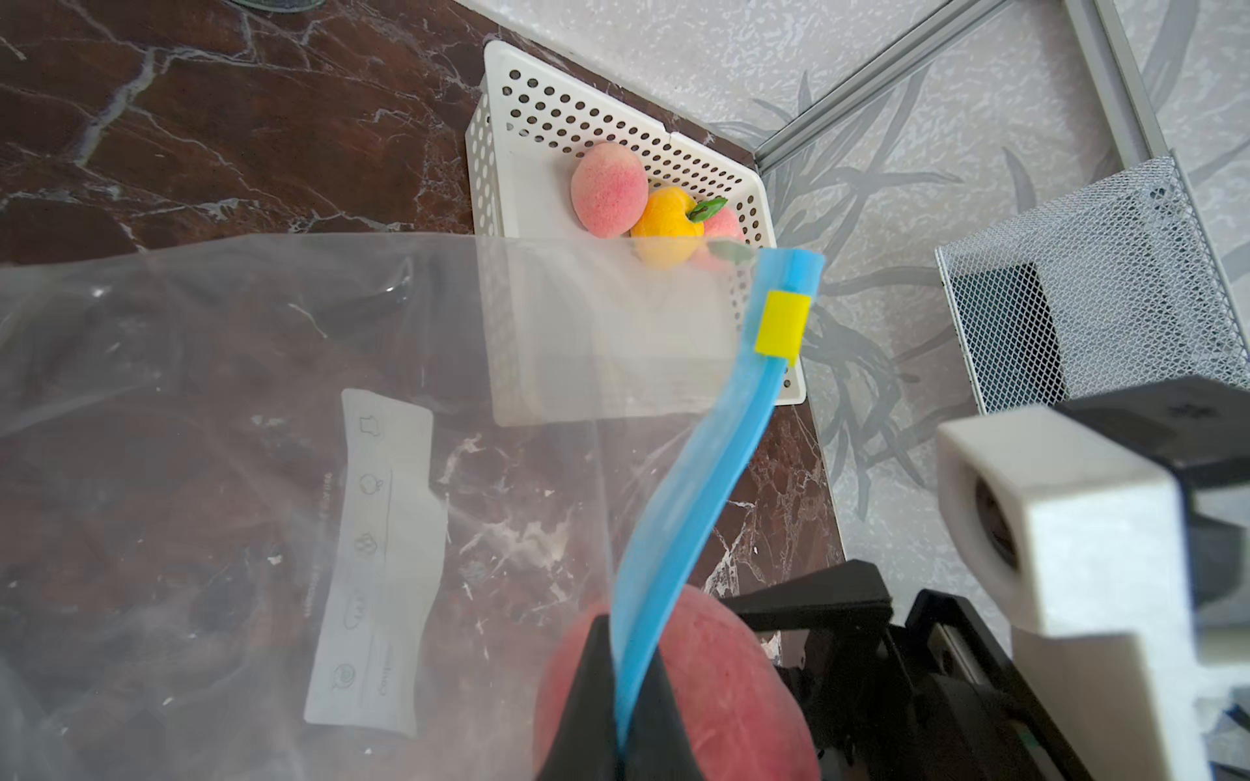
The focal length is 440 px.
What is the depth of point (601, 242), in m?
0.423
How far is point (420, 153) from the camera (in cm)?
34.2
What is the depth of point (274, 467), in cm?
24.5
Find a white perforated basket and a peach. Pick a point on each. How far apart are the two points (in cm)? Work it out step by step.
White perforated basket: at (540, 118), depth ≈ 37.1 cm
Peach: at (609, 177), depth ≈ 38.6 cm
Difference in the image plane ≈ 7.1 cm
Depth difference = 38.6 - 37.1 = 1.5 cm
Distance = √(difference in the image plane² + depth difference²) = √(7.1² + 1.5²) = 7.3 cm
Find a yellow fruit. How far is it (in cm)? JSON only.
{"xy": [661, 223], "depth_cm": 43.0}
